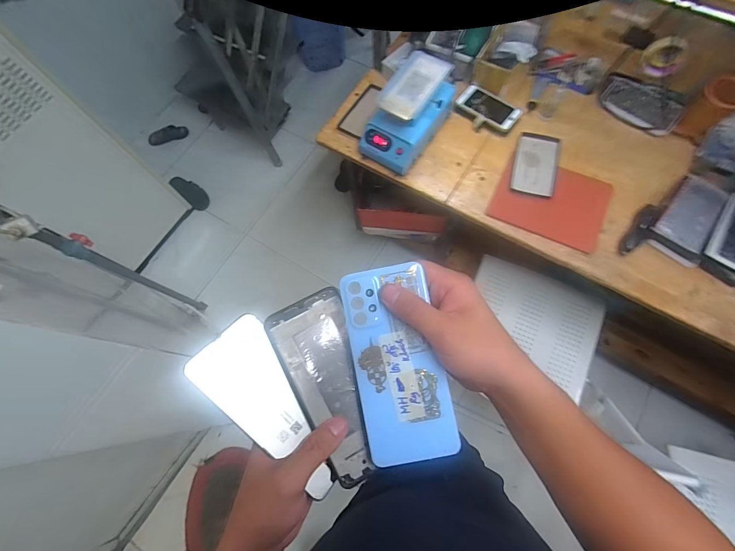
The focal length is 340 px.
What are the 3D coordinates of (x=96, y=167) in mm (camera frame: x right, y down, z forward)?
(-964, -384, 1217)

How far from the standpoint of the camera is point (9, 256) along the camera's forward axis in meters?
0.789

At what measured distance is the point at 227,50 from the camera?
3.659ft

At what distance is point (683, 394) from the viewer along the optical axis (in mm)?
1197

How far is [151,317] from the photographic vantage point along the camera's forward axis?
4.747ft

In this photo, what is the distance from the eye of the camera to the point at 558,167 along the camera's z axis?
81.1cm

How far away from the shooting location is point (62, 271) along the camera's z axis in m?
0.980

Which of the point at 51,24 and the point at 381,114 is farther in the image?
the point at 51,24

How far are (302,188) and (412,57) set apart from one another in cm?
94.1

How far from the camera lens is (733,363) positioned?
3.528 ft

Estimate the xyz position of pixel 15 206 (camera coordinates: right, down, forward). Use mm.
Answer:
(-1087, -211, 1054)

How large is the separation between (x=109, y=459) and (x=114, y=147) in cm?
103.9

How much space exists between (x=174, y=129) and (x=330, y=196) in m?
0.875

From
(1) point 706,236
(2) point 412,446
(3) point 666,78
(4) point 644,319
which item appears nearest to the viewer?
(2) point 412,446

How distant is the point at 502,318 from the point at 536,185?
15.57 inches

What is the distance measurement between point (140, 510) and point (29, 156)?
48.39 inches

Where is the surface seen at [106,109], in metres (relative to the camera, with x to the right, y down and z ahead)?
(-1.178, -0.750, 1.544)

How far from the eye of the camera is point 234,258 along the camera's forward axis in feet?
5.256

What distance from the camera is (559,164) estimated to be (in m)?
0.814

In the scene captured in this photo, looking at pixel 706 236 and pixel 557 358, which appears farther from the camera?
pixel 557 358

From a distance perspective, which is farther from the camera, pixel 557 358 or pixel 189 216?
pixel 189 216

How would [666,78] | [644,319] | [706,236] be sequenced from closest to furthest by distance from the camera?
1. [706,236]
2. [666,78]
3. [644,319]

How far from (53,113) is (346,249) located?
42.37 inches
